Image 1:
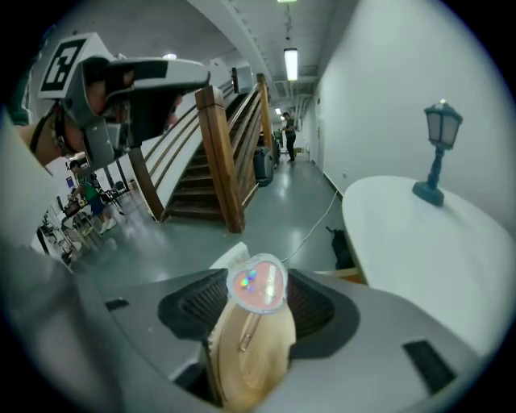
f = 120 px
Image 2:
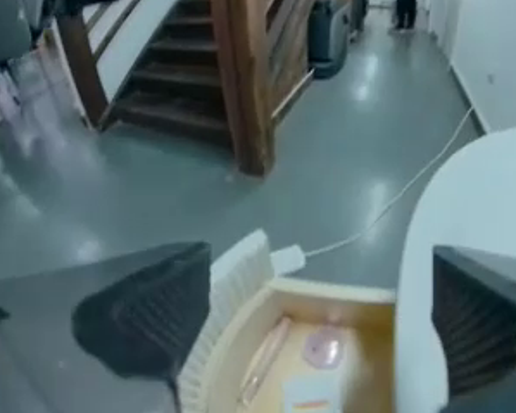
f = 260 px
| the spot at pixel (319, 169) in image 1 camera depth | 3.0 m |
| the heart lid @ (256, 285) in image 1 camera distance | 0.1 m |
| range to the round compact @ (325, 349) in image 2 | 0.3 m |
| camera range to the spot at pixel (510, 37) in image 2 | 0.8 m |
